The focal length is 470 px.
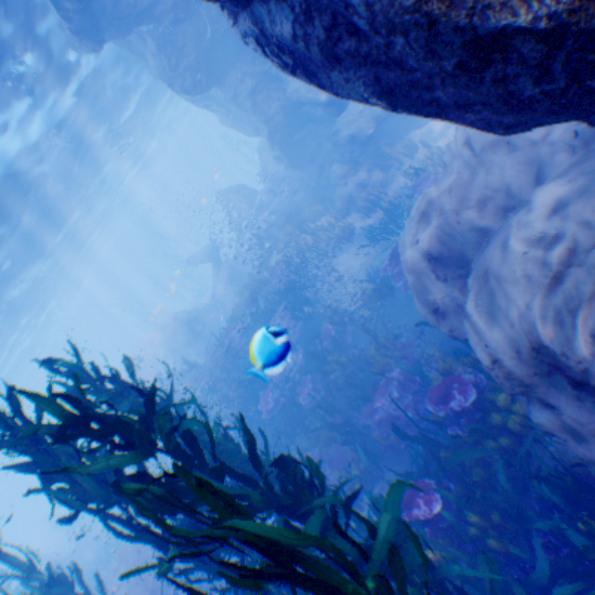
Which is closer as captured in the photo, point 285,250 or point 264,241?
point 285,250

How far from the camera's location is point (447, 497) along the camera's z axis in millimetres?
6979

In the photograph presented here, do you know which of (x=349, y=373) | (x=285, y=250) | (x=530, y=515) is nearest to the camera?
(x=530, y=515)

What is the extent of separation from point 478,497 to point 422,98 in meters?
5.20

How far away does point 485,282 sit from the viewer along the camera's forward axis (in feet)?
16.8

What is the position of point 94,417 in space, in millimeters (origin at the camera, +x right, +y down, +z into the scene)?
(-1595, 925, 3663)

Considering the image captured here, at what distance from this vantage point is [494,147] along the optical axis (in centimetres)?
661

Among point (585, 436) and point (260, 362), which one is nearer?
point (260, 362)

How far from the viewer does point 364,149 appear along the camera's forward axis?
727 inches

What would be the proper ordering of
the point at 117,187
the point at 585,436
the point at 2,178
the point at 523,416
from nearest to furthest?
the point at 585,436, the point at 523,416, the point at 2,178, the point at 117,187

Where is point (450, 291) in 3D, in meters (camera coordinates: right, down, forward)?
(2.18, -0.14, 7.38)

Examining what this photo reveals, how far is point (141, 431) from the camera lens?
3739 millimetres

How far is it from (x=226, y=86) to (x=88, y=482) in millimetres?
17876

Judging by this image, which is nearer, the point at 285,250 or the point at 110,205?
the point at 285,250

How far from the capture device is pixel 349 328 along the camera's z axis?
1479 cm

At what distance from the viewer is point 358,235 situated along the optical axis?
18.1 metres

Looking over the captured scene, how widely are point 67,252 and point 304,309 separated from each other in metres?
26.8

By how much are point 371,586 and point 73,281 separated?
5086cm

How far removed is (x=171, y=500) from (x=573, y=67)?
3.43 m

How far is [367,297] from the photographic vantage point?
1449 centimetres

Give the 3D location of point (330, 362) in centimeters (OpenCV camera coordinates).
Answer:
(83, 175, 1398)

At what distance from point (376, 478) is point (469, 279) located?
680 cm

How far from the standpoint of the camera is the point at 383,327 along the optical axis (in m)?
12.7
